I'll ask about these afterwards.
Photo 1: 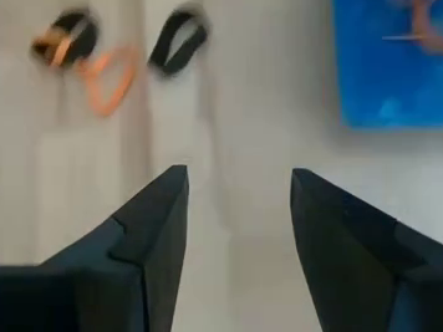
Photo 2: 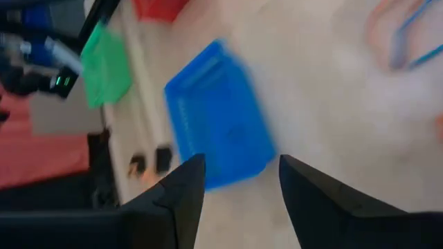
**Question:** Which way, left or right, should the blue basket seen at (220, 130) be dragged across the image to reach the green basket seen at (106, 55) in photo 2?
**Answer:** left

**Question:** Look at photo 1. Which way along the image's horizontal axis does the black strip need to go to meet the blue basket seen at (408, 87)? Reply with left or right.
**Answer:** right

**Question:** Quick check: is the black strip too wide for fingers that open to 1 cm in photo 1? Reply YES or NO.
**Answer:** YES

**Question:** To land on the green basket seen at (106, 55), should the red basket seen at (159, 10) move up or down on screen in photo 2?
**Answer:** down

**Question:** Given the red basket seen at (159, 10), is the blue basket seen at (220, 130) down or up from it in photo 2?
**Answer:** down

